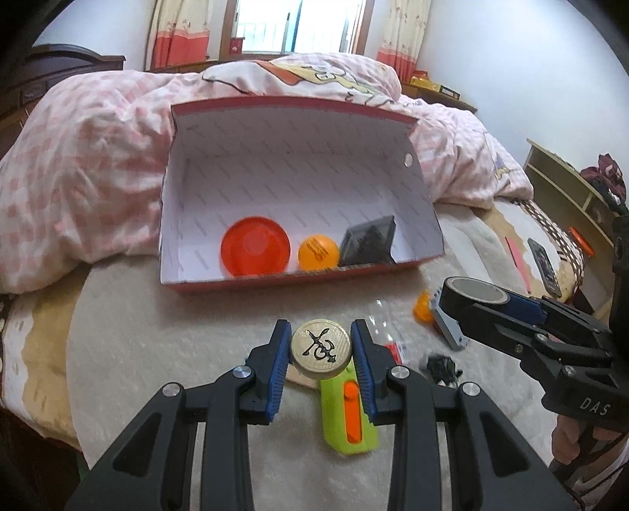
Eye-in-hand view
**Question:** Which of the gold coin-like disc at (322, 348) and the orange ball at (318, 252) is at the front, depth-wise?
**Answer:** the gold coin-like disc

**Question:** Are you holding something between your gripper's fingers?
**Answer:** Yes, a round disc.

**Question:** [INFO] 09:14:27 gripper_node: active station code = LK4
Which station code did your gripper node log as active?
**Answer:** The active station code logged was LK4.

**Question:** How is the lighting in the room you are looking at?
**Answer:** The room is well lit, with bright daylight coming through the window at the back.

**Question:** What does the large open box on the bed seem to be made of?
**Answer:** Cardboard

